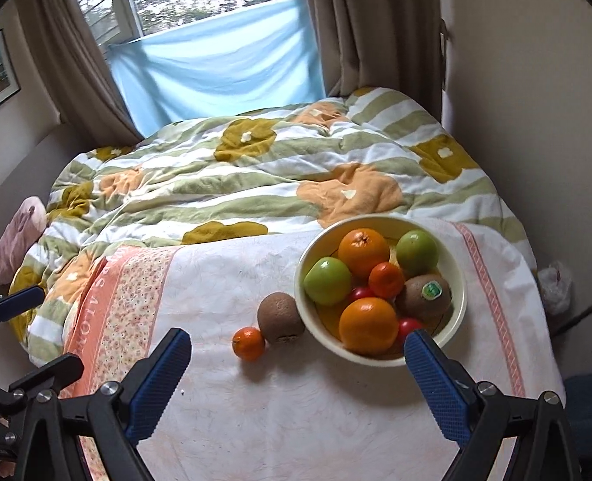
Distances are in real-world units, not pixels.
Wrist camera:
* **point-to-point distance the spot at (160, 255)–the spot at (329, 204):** 43.6 cm.
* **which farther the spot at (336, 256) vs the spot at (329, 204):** The spot at (329, 204).
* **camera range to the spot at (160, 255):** 41.2 cm.
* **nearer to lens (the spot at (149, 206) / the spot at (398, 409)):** The spot at (398, 409).
